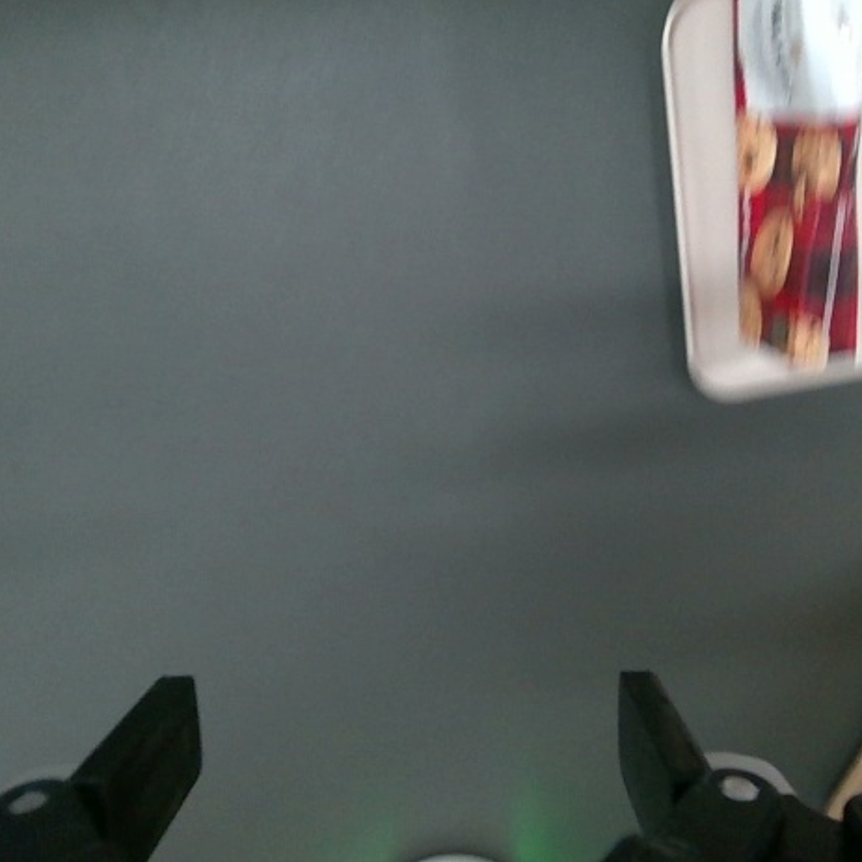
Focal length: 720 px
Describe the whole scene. The view looks down on a mostly empty dark grey surface, with black gripper fingers at the lower left and lower right. A pale tray at the upper right, cut off by the edge of the photo, holds a red package with round cookies pictured on it. A faint green glow shows near the bottom edge, and a small tan object is partly visible in the lower right corner.
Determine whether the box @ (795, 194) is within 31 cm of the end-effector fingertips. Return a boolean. False
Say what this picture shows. A robot gripper's two black fingers reach over a dark grey surface, with a pale tray holding a red cookie package at the upper right.
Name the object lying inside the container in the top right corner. A red package with cookies pictured on it
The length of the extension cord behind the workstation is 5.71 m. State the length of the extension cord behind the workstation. The extension cord behind the workstation is 5.71 m long.
